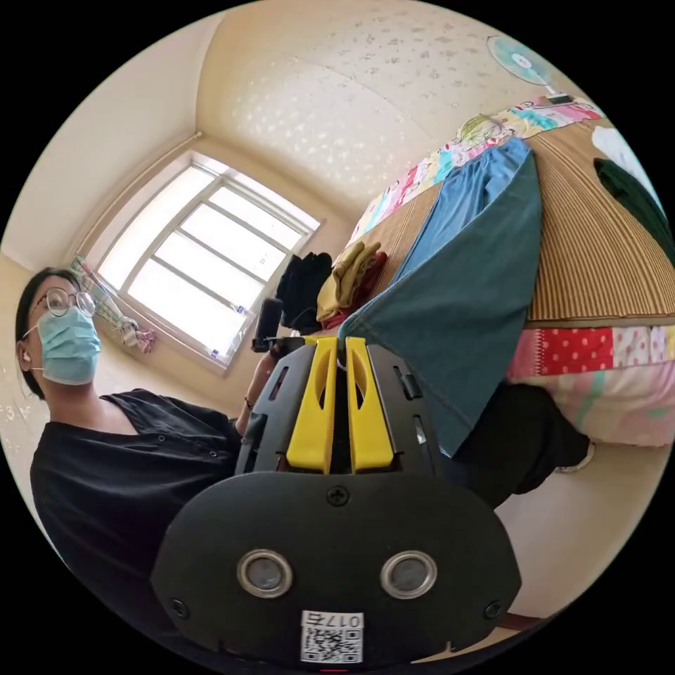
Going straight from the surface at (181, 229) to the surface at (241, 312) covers 1.20 metres.
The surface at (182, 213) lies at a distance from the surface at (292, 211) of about 1.26 metres.
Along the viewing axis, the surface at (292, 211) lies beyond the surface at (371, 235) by 0.82 metres.
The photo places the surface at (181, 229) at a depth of 1.48 metres.
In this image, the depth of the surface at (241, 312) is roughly 1.69 metres.
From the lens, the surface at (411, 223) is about 0.68 metres away.
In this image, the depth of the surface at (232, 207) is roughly 1.74 metres.
